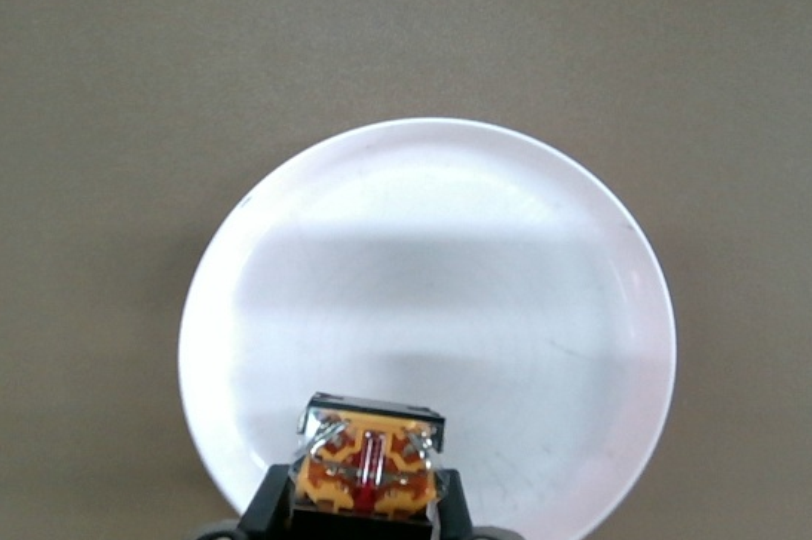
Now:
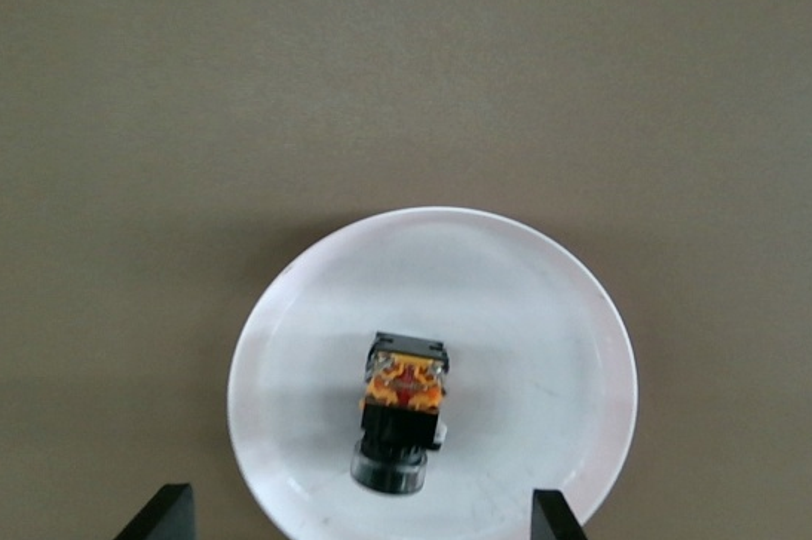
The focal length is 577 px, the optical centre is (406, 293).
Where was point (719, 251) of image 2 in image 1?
[768, 173]
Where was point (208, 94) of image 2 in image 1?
out of view
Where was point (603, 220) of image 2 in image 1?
[627, 138]
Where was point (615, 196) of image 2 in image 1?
[641, 108]
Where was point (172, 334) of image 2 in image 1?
[111, 292]
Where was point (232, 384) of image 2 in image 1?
[181, 348]
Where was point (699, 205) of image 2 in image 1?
[743, 117]
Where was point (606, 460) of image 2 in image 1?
[639, 431]
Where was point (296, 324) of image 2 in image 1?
[258, 273]
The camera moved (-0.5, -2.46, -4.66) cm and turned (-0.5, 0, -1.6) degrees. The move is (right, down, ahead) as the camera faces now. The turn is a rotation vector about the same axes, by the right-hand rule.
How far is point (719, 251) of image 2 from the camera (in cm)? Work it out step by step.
Match in image 1: (768, 173)
Lens distortion: small
With the camera's turn undone = (768, 173) rotated by (0.5, 0, 1.6) degrees = (772, 178)
Shift in y = 178 - 251 = -73 px
Pixels from centre = 178 - 293 = -115 px
Depth = (focal length * move down - pixels from centre * move ahead) / shift = (577 * (-2.46) - (-115) * (-4.66)) / (-73) = (-1419.42 - 535.9) / (-73) = -1955.32 / (-73) = 26.8 cm
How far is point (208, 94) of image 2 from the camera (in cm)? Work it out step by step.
Match in image 1: out of view, so can't triangulate
Estimated depth ≈ 24.5 cm
